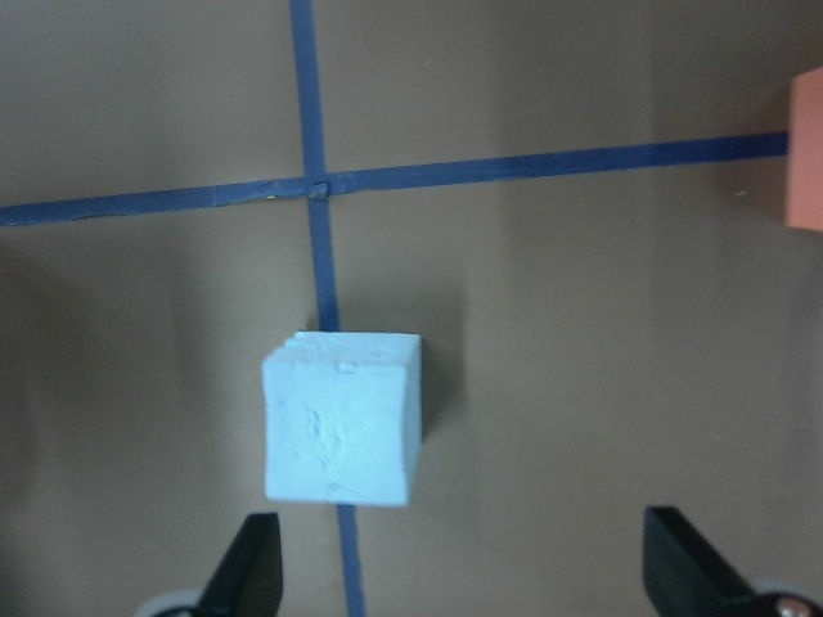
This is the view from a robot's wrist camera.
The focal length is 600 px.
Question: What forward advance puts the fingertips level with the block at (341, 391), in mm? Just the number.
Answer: 76

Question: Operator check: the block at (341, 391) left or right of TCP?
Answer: left

